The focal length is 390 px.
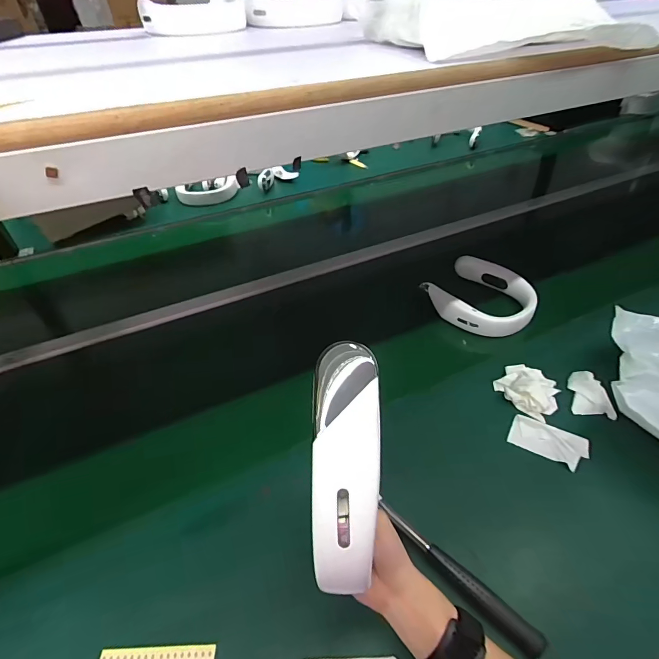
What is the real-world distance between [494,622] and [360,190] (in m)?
1.345

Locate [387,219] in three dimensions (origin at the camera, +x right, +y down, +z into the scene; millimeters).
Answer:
(221, -420, 1489)

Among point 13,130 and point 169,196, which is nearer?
point 13,130

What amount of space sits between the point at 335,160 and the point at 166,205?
609 millimetres

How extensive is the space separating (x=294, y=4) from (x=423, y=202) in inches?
29.44

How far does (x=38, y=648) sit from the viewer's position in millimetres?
414

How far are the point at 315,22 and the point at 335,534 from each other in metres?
0.919

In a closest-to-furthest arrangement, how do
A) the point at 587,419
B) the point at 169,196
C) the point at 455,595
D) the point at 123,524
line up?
1. the point at 455,595
2. the point at 587,419
3. the point at 123,524
4. the point at 169,196

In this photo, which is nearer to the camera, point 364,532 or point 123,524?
point 364,532

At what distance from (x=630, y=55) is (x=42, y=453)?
962 mm

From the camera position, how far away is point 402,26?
0.426 m

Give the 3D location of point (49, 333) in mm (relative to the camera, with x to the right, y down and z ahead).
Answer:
(-800, 11, 1147)

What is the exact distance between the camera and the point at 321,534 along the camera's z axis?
290 mm

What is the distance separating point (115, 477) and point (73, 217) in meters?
0.746

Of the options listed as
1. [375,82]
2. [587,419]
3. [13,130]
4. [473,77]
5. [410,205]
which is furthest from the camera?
[410,205]

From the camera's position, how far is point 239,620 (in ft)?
1.373

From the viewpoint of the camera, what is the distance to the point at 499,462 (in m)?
0.568

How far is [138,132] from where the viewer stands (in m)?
0.275

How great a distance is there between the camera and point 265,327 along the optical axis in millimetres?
1435

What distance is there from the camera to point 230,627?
41.5 cm

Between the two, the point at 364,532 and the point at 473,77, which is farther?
the point at 473,77

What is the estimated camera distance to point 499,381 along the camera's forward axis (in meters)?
0.633

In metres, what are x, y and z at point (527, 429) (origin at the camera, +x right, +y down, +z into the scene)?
(0.282, 0.142, 0.557)
